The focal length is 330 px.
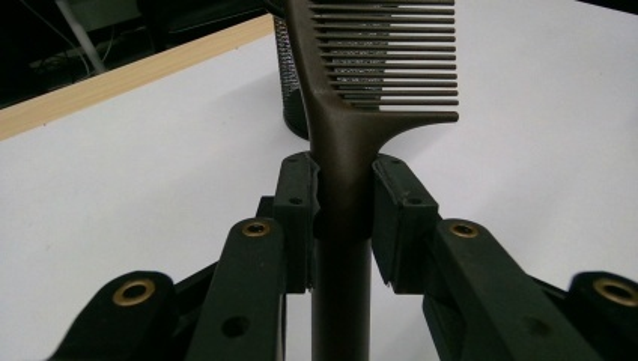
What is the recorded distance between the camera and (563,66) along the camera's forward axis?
32.6 centimetres

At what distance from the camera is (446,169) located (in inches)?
9.37

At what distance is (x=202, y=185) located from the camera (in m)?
0.231

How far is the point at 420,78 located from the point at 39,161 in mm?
291

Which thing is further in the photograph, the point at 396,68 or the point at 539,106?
the point at 539,106

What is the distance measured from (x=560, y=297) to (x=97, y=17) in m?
1.681

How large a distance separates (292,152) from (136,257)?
0.126 m

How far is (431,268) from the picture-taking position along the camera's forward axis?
7.6cm

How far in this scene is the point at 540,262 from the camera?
188mm

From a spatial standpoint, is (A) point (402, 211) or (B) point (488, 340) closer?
(B) point (488, 340)

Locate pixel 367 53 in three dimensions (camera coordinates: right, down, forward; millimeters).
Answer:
(14, -37, 94)

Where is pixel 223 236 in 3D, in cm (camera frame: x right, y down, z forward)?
(-6.0, 3.5, 20.3)

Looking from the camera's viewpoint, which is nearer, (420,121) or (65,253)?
(420,121)

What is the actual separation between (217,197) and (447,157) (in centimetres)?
17.0

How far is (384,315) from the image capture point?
170 millimetres

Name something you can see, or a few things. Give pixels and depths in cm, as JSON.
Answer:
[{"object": "comb handle", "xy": [340, 173], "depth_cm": 9.7}, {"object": "cup", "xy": [291, 97], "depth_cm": 24.8}]

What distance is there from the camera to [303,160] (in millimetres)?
102

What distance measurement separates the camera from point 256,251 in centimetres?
6.6
